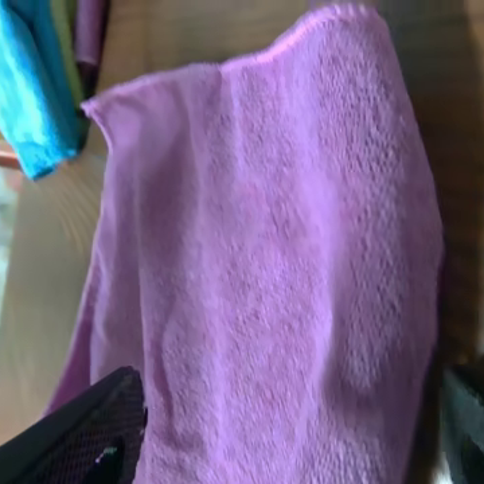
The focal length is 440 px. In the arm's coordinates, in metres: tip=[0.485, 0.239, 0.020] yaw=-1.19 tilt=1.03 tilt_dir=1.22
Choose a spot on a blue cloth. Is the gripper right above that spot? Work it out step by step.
Blue cloth: at (20, 74)
Spot straight below the gripper: (330, 394)
Gap right in the picture ≈ -0.337 m
Gap up in the picture ≈ 0.226 m
Picture right, in the arm's axes = (cos(yaw), sin(yaw)) = (cos(-1.19), sin(-1.19)) = (0.372, -0.928)
Picture up, in the arm's axes = (-sin(yaw), cos(yaw)) = (0.928, 0.372)
Move = gap right * picture right + gap up * picture up = -0.337 * (0.372, -0.928) + 0.226 * (0.928, 0.372) = (0.084, 0.397) m
Goal = tip + move = (0.485, 0.239) + (0.084, 0.397) = (0.569, 0.636) m
Length of the move = sqrt(0.084^2 + 0.397^2) = 0.406 m
Lined up (within 0.02 m)? 0.406 >= 0.02, so no
